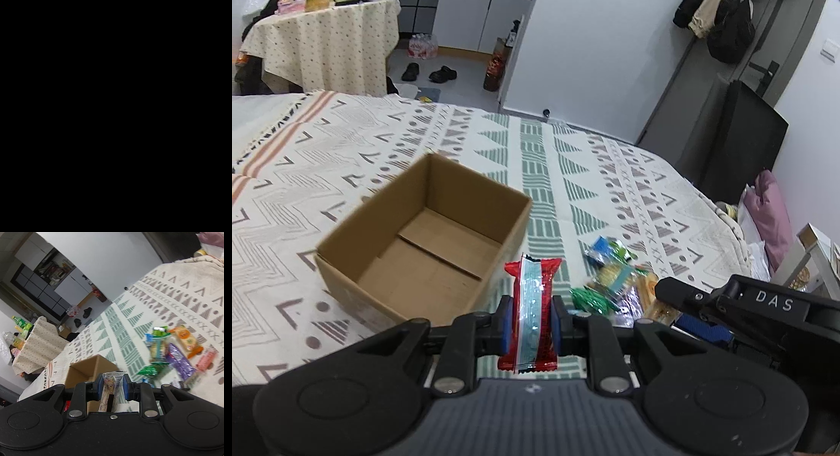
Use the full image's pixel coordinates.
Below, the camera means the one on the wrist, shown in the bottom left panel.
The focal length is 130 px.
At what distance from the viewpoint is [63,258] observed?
2.378m

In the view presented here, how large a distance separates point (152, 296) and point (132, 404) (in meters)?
0.420

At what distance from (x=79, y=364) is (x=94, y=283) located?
1.315 m

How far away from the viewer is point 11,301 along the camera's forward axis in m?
2.475

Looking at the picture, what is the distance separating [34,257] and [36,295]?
1.093m

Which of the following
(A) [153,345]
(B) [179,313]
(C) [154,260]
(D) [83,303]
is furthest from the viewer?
(D) [83,303]

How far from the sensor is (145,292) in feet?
1.784

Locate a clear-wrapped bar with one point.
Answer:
[110,392]

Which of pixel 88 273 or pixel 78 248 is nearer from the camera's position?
pixel 78 248

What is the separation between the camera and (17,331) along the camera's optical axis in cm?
151.8

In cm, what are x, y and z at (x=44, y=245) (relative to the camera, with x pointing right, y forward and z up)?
(-140.2, 179.7, 205.4)

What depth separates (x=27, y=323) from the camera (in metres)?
1.001

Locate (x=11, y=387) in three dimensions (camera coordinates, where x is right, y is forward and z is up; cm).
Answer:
(-146.7, 136.0, -62.4)

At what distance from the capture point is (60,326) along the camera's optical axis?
89.20 inches

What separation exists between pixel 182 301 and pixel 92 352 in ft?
1.392

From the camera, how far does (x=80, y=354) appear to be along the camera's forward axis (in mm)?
672

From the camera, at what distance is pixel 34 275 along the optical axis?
244.6 centimetres

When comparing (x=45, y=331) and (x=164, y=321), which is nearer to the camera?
(x=164, y=321)
